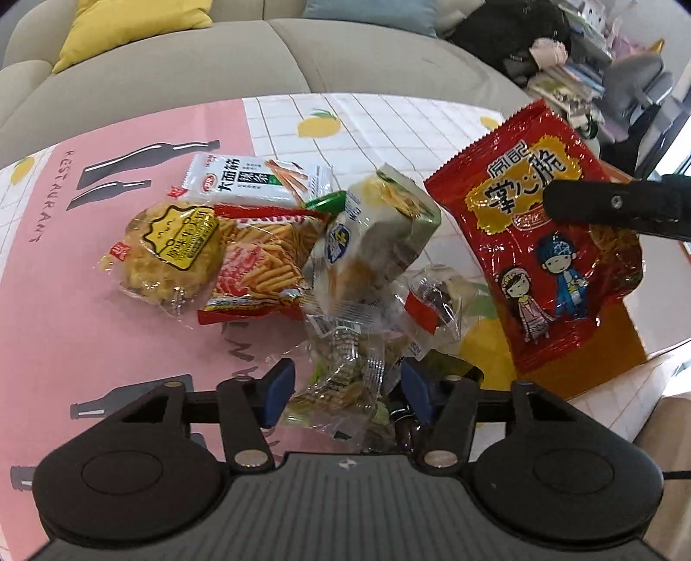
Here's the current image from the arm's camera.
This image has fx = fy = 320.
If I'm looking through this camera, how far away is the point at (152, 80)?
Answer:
approximately 39.0cm
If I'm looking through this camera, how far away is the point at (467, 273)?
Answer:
approximately 27.3cm
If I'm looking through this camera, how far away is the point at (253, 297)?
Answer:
approximately 18.4cm
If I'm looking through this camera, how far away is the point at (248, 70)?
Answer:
approximately 44.3cm
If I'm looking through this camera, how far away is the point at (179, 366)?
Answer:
approximately 18.6cm
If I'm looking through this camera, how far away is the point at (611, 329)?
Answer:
approximately 13.9cm
